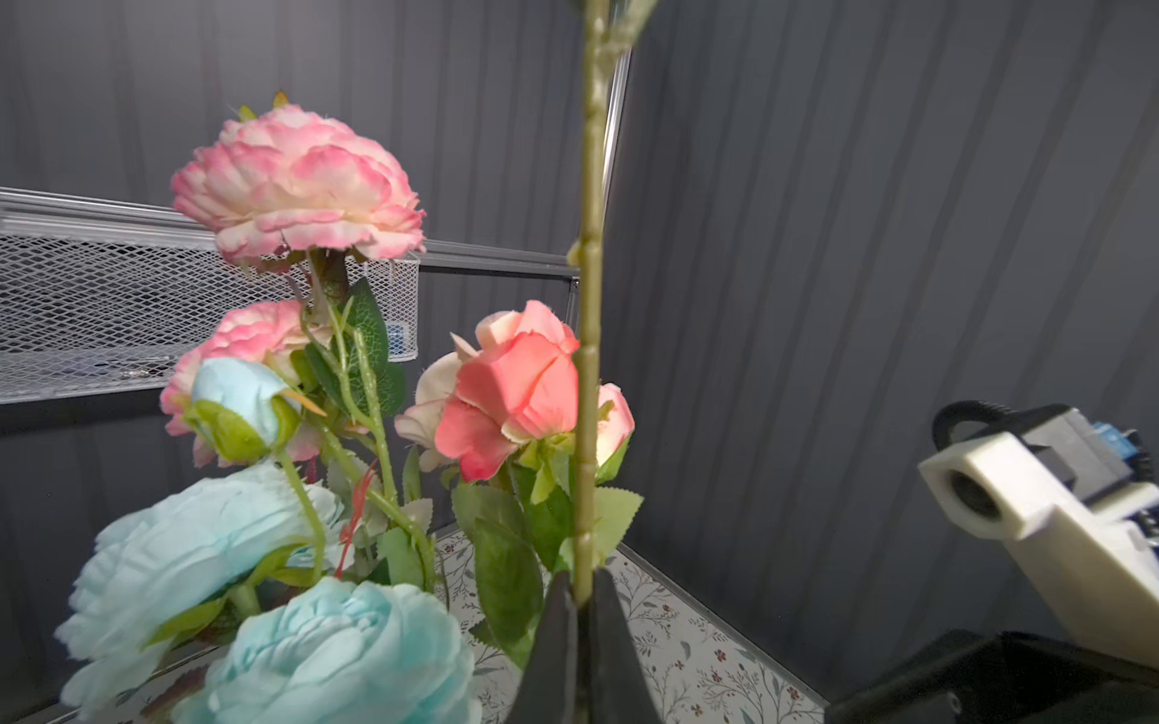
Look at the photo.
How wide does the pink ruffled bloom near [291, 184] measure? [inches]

2.0 in.

